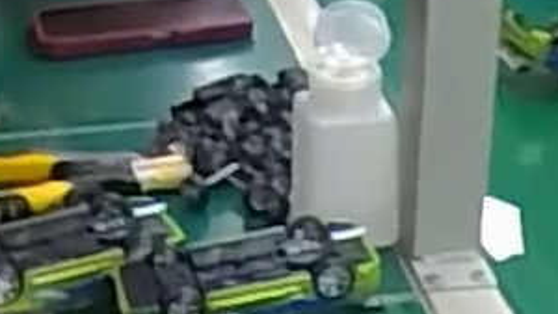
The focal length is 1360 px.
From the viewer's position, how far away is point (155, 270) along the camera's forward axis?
699mm

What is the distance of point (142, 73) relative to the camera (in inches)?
39.16

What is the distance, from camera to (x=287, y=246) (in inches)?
27.14

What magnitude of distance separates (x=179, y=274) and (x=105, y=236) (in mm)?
48

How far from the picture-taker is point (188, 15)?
1068 millimetres

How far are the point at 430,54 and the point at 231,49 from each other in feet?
0.94

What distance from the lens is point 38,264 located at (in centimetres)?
68.4

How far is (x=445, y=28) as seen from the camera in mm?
754

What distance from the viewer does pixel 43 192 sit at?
2.600 ft

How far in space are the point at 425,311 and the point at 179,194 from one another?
186 mm

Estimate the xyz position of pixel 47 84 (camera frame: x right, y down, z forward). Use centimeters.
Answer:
(-17.0, -5.3, 99.6)

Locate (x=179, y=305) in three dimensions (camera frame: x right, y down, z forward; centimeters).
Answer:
(-4.8, 7.2, 65.9)

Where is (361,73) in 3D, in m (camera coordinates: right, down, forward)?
(0.045, -0.045, 0.735)

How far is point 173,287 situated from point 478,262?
17.2 cm

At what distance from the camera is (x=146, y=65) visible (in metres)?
1.01

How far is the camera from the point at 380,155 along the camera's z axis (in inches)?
29.17

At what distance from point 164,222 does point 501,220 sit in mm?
206
